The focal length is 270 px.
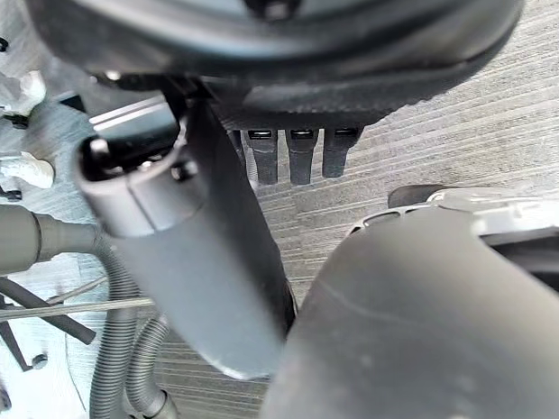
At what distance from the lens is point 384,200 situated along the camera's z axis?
63.5 cm

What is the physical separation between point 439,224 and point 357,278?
0.144 feet

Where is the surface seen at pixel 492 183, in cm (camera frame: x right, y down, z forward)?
(43.5, -5.3, 54.2)

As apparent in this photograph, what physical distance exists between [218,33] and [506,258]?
0.337 ft

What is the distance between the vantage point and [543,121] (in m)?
0.50

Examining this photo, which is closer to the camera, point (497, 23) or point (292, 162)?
point (497, 23)

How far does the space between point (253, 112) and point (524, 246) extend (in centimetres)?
10.0

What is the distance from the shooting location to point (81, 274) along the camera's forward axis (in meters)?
1.08

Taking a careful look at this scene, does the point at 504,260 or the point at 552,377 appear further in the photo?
the point at 504,260

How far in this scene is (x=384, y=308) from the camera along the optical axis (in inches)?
2.88

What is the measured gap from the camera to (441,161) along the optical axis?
0.58 meters

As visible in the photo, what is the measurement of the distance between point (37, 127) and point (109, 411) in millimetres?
1283

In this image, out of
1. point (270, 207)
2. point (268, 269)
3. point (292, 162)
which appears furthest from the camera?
point (270, 207)

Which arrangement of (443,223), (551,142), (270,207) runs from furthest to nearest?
(270,207) → (551,142) → (443,223)

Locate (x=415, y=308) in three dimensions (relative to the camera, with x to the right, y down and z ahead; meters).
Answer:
(0.035, 0.026, 0.070)

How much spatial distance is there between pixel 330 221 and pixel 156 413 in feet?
1.72

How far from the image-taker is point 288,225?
2.459 ft

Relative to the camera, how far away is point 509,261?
0.271ft

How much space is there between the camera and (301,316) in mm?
84

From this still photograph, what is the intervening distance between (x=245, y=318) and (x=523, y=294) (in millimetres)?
71

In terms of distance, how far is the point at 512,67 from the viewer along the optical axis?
1.714 feet

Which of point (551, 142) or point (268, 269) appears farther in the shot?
point (551, 142)

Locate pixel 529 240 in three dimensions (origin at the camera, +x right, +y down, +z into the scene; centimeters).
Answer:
(8.7, 1.1, 9.2)
